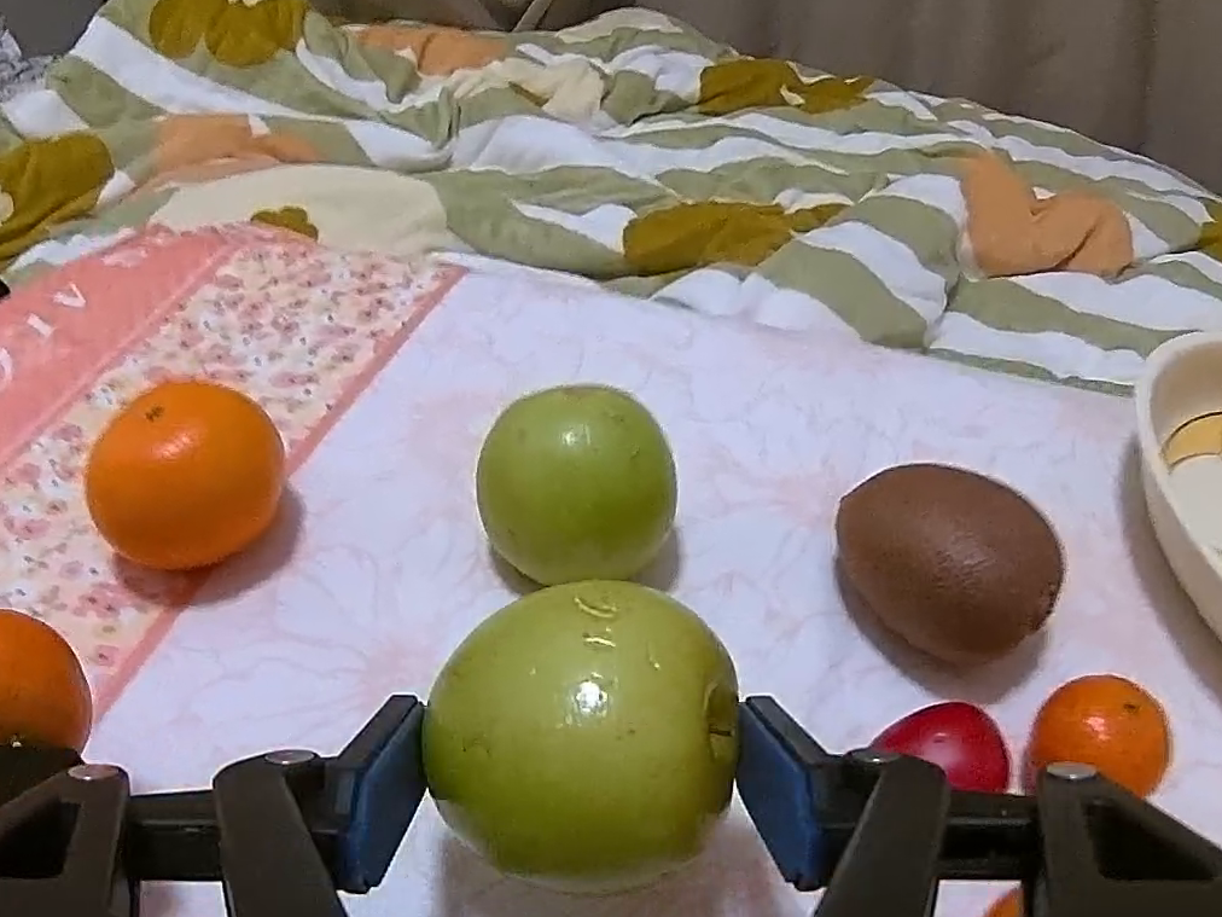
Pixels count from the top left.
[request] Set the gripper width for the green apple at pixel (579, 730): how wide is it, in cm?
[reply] The green apple at pixel (579, 730): about 4.5 cm.
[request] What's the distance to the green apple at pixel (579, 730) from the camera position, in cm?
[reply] Around 11.6 cm.
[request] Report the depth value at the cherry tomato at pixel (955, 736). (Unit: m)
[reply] About 0.178 m.
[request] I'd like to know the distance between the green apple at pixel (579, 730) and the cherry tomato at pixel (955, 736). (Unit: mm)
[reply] roughly 104 mm
